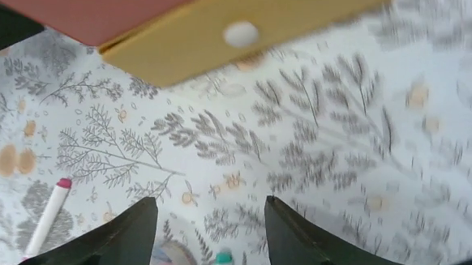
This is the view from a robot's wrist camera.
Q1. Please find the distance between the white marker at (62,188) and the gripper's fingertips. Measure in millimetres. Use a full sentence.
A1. The gap between the jaw tips and the white marker at (62,188) is about 225mm.

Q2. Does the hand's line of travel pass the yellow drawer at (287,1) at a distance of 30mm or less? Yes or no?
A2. no

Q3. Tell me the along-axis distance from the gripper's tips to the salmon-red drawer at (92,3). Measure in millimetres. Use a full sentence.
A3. The axial distance from the jaws to the salmon-red drawer at (92,3) is 89mm.

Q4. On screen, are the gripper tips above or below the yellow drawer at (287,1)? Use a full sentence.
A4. In the photo, the gripper tips are below the yellow drawer at (287,1).

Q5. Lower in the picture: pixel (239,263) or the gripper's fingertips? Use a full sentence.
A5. Pixel (239,263) is lower in the picture.

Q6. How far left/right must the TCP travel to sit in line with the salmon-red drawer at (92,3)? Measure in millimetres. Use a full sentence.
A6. I need to move sideways to line up with the salmon-red drawer at (92,3), and the move is 62mm to the left.

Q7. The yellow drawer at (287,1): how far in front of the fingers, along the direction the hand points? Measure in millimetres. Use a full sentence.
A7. The remaining forward travel before the fingers are even with the yellow drawer at (287,1) is 108mm.

